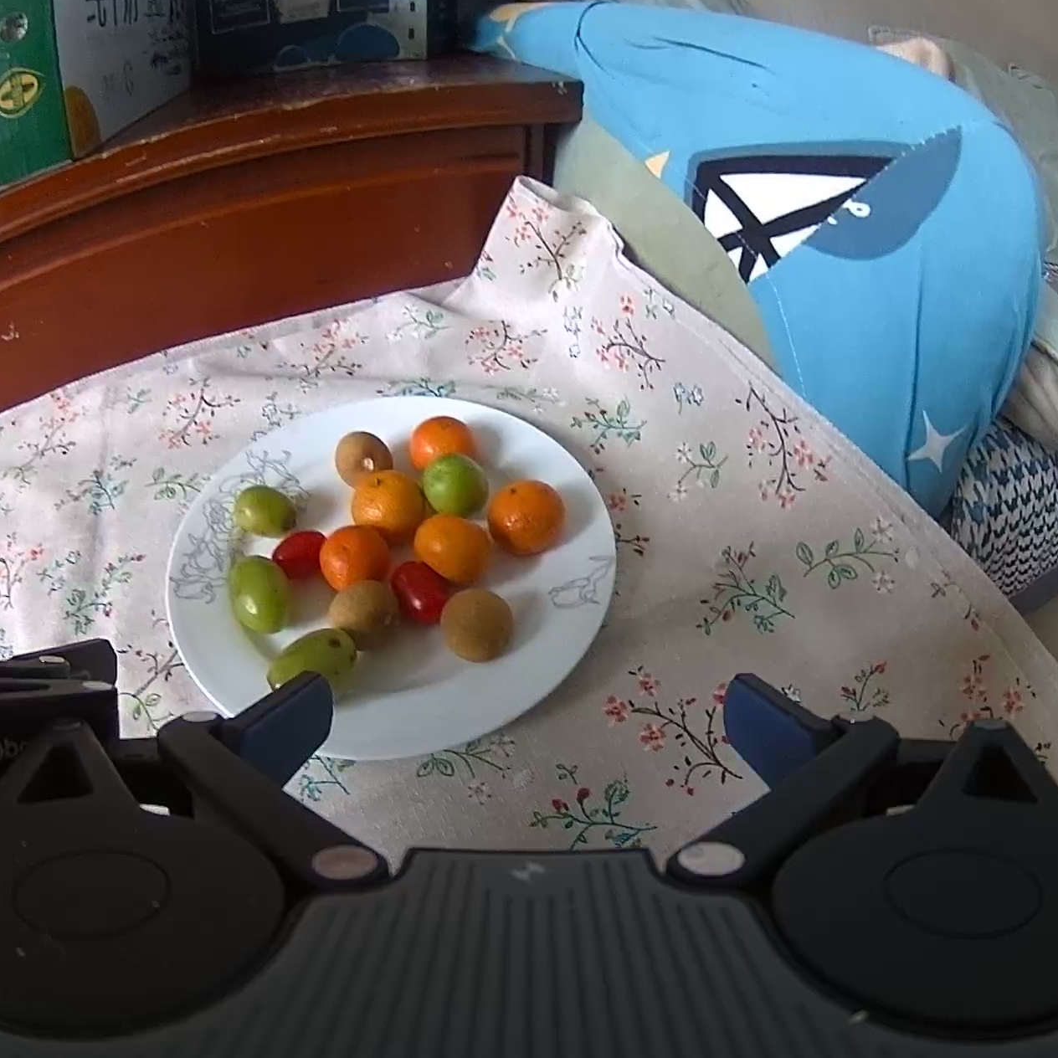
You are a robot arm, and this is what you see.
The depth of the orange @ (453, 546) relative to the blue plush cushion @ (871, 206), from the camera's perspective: farther.
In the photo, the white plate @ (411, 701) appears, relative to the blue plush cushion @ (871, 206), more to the left.
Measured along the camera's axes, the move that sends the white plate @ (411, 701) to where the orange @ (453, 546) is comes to 1.4 centimetres to the right, 5.8 centimetres up and 2.3 centimetres forward.
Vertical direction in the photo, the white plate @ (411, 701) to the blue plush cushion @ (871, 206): up.
